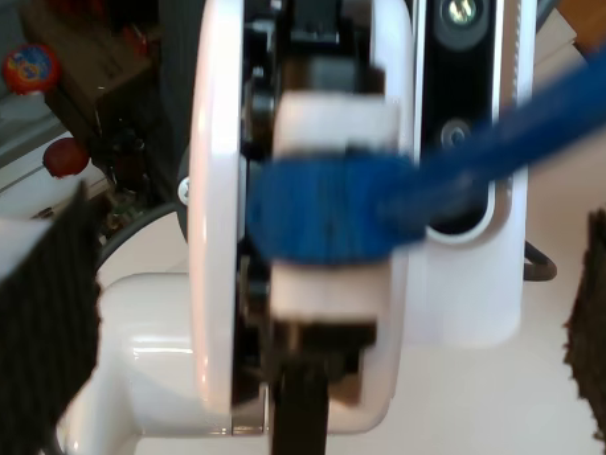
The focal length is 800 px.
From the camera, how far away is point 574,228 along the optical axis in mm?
1767

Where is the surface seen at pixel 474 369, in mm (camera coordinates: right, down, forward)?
(335, 279, 1557)

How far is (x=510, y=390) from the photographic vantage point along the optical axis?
5.106ft

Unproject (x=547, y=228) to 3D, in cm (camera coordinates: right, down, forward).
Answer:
(53.7, 0.1, 174.9)

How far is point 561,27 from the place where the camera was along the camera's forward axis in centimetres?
195.7

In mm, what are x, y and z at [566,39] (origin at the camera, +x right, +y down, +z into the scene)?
(643, -460, 1946)

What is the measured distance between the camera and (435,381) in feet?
5.04

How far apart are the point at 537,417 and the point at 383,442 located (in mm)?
319

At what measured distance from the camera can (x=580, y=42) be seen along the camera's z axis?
6.463 ft

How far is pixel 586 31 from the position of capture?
6.327ft

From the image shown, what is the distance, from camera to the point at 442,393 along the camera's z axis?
1.53 meters

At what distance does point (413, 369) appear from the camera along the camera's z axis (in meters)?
1.54

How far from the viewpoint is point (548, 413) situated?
155.5cm
